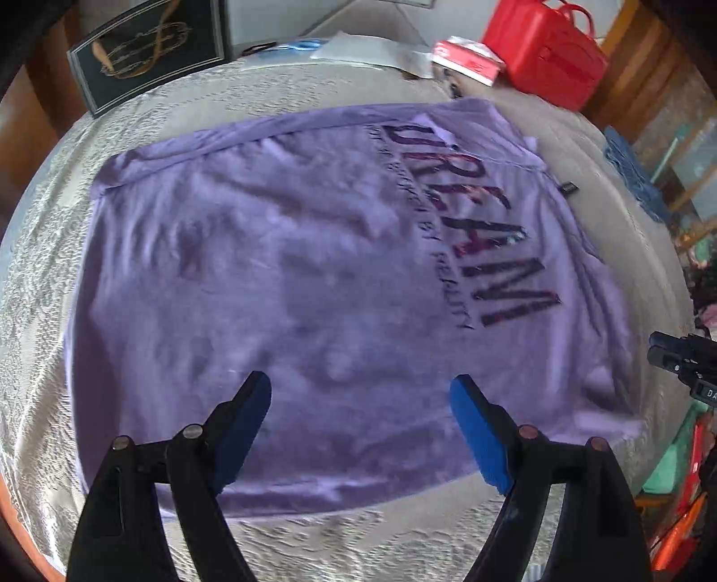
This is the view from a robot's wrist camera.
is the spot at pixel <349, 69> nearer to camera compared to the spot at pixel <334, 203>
No.
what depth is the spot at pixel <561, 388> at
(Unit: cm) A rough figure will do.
17
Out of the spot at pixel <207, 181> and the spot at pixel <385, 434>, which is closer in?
spot at pixel <385, 434>
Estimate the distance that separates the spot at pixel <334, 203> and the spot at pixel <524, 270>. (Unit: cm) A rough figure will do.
16
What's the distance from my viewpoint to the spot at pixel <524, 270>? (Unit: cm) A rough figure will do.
19
